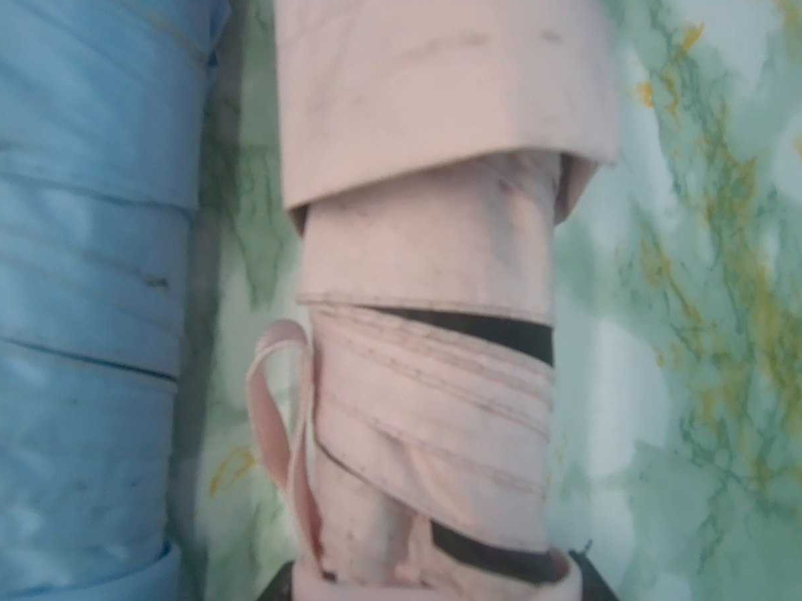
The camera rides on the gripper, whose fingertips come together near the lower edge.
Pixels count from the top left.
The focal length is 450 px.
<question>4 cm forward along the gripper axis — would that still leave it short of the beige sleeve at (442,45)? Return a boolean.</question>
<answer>False</answer>
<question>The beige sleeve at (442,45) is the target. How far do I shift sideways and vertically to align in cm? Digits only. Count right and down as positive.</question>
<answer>+0.3, -9.4</answer>
